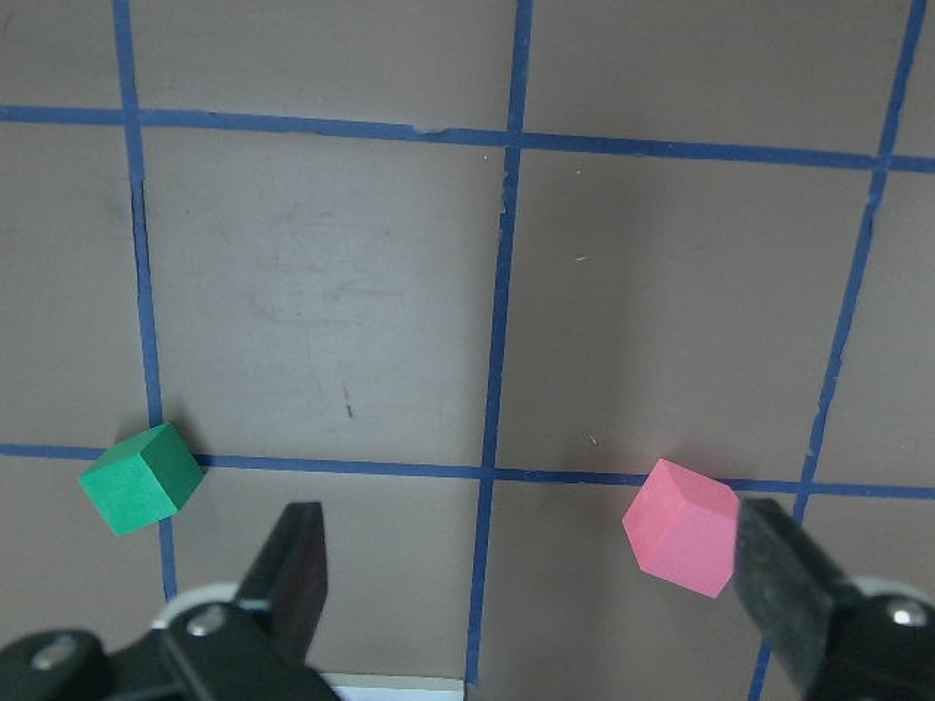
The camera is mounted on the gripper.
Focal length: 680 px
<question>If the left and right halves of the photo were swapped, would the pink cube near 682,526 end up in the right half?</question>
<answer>no</answer>
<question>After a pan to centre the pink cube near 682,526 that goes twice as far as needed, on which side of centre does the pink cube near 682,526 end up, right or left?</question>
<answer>left</answer>
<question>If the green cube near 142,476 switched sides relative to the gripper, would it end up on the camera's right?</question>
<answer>yes</answer>
